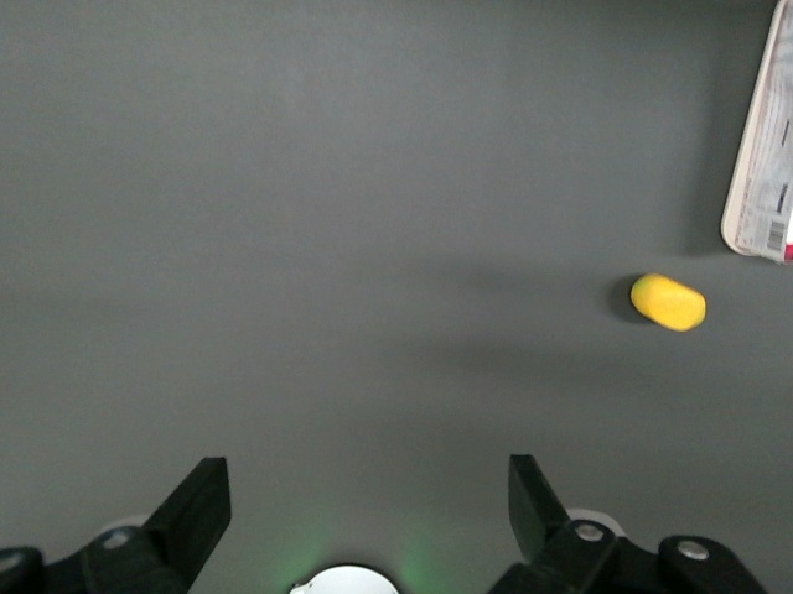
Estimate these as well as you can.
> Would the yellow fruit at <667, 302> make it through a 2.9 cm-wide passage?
no
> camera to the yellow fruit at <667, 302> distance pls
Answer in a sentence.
From the viewpoint of this photo, the yellow fruit at <667, 302> is 50.6 cm away.
